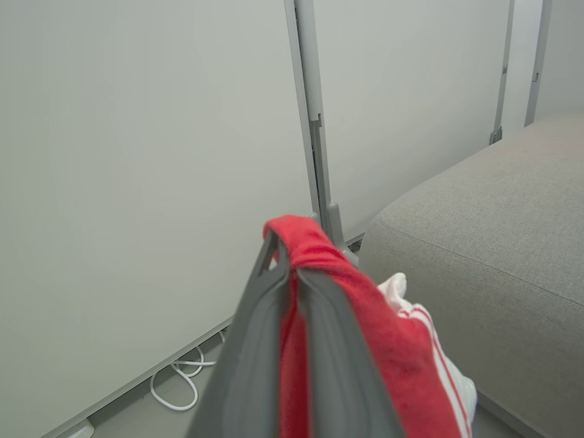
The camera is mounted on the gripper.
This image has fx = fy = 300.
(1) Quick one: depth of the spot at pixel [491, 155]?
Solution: Approximately 69.6 cm
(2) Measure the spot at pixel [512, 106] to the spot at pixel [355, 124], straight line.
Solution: Approximately 86.8 cm
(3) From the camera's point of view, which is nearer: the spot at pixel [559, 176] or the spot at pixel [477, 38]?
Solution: The spot at pixel [559, 176]
